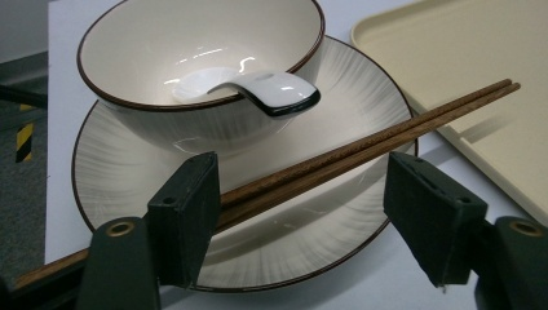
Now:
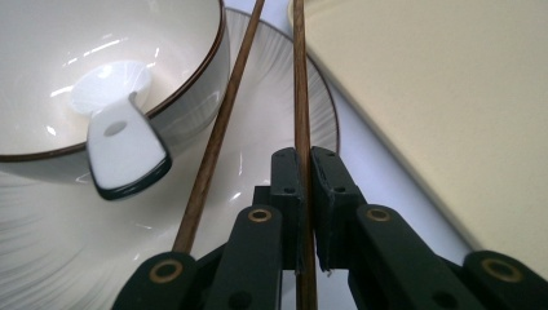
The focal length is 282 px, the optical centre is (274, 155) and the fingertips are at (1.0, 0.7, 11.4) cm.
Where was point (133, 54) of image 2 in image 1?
[229, 63]
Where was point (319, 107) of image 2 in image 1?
[391, 107]
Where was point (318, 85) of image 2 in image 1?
[389, 89]
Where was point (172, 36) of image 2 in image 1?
[265, 49]
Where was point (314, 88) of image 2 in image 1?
[386, 91]
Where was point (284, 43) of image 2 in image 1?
[355, 55]
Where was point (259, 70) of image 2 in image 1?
[329, 80]
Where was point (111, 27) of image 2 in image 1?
[217, 37]
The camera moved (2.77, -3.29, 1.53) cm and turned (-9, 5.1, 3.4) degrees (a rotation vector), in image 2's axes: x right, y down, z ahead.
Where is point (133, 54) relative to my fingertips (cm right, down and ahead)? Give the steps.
In image 1: (229, 63)
Lens distortion: small
With the camera's turn undone = (229, 63) rotated by (9, -5.1, -3.4) degrees = (191, 12)
Shift in x = 191 - 133 = 58 px
Pixels from centre = 191 - 274 = -83 px
Depth = (focal length * move right - pixels from centre * move ahead) / shift = (282 * 2.77 - (-83) * 1.53) / 58 = (781.14 - (-126.99)) / 58 = 908.13 / 58 = 15.7 cm
Right of the camera = (x - centre x) * depth / focal length = (133 - 274) * 15.7 / 282 = -7.8 cm
Down from the camera = (y - centre y) * depth / focal length = (54 - 155) * 15.7 / 282 = -5.6 cm
Offset = (right, down, depth) - fingertips = (-7.8, -5.6, 15.7) - (1.0, 0.7, 11.4) = (-8.8, -6.3, 4.3) cm
Between the fingers? no
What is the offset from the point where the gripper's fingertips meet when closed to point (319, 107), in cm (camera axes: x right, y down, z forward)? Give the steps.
In image 1: (391, 107)
Lens distortion: small
With the camera's turn undone = (391, 107) rotated by (9, -5.1, -3.4) degrees = (362, 56)
Shift in y = 56 - 107 = -51 px
Pixels from centre = 56 - 155 = -99 px
Depth = (focal length * move down - pixels from centre * move ahead) / shift = (282 * (-3.29) - (-99) * 1.53) / (-51) = (-927.78 - (-151.47)) / (-51) = -776.31 / (-51) = 15.2 cm
Right of the camera = (x - centre x) * depth / focal length = (319 - 274) * 15.2 / 282 = 2.4 cm
Down from the camera = (y - centre y) * depth / focal length = (107 - 155) * 15.2 / 282 = -2.6 cm
Offset = (right, down, depth) - fingertips = (2.4, -2.6, 15.2) - (1.0, 0.7, 11.4) = (1.4, -3.3, 3.8) cm
Between the fingers? no
